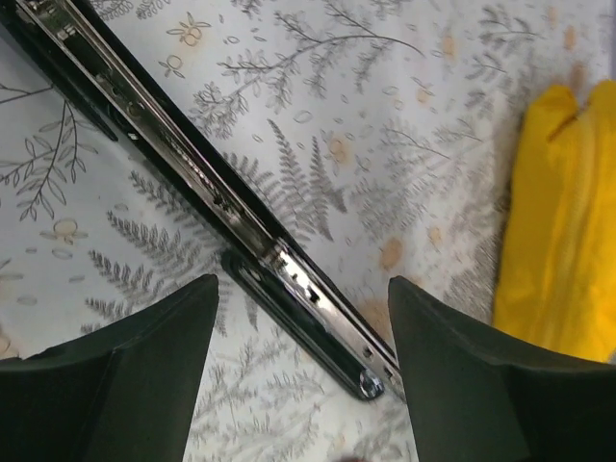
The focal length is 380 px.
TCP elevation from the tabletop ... 6 cm.
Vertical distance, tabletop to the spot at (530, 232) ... 3 cm.
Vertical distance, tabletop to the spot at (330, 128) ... 0 cm.
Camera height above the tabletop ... 18 cm.
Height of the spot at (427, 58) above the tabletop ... 0 cm.
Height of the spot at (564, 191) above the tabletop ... 5 cm.
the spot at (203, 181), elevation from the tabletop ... 3 cm.
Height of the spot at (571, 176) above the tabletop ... 6 cm.
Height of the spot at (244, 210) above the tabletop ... 3 cm.
